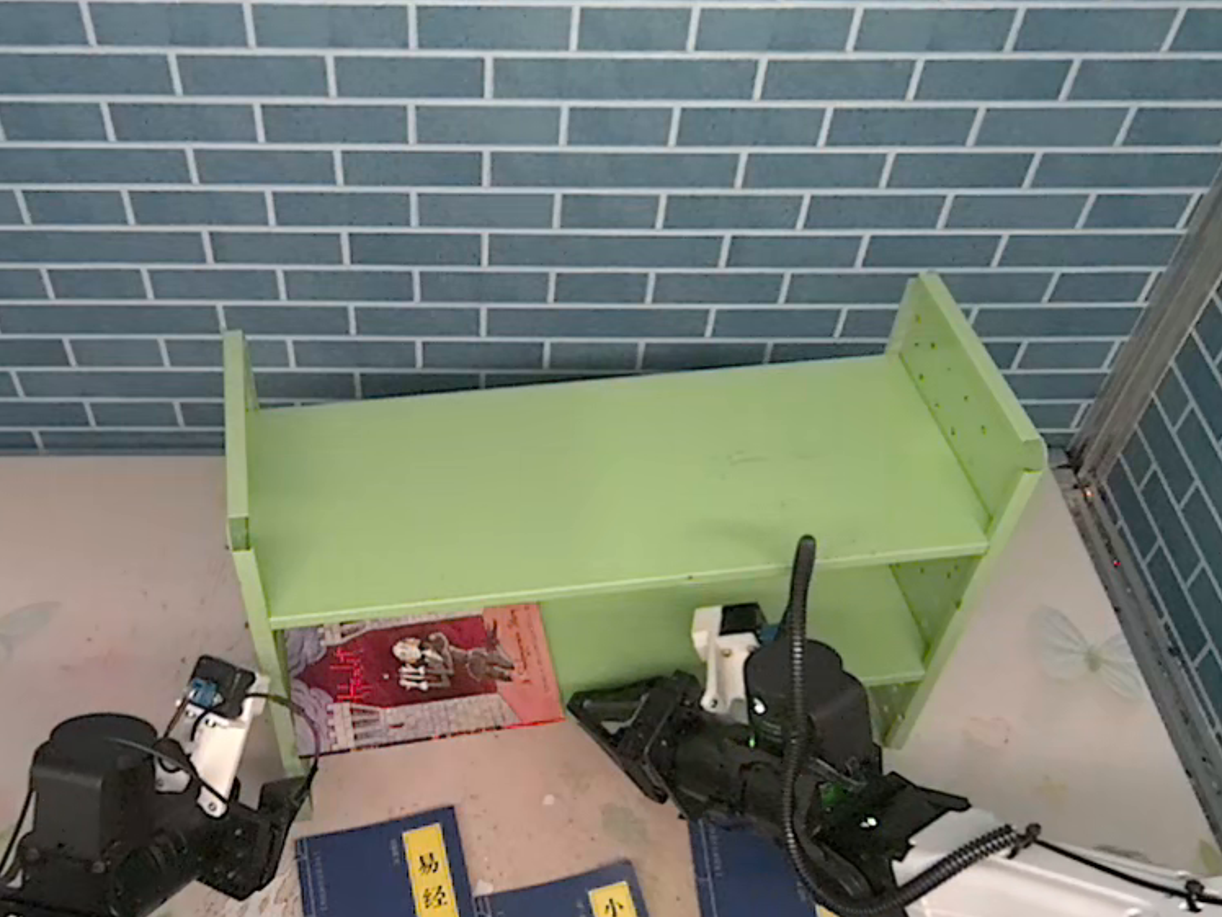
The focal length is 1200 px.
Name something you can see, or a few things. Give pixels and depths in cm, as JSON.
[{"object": "red pink Hamlet book", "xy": [383, 680], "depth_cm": 90.8}, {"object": "green wooden shelf", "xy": [610, 502], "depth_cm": 83.7}, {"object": "black corrugated cable", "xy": [884, 896], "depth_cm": 65.8}]
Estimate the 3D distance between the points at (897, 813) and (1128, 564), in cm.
70.5
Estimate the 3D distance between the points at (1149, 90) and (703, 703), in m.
0.650
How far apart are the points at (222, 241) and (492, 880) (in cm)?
61.1
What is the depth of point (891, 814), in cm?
68.1
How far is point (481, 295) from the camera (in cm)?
114.1
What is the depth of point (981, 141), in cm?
101.5
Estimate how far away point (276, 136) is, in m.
1.006
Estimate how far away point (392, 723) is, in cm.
88.4
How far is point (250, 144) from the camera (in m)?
1.014
